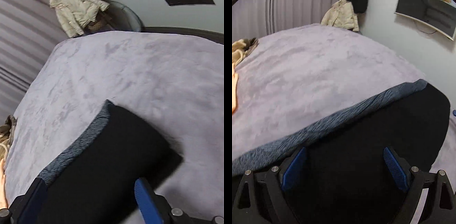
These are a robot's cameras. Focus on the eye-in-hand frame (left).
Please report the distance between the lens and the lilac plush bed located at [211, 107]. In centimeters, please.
Approx. 14.6 centimeters.
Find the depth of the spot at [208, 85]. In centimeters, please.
Approx. 15.8 centimeters.
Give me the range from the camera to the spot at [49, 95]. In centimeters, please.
Approx. 60.1 centimeters.
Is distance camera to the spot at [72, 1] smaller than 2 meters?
Yes.
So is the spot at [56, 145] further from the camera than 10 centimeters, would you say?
Yes.
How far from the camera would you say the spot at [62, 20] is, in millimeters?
Approx. 1613 millimeters.
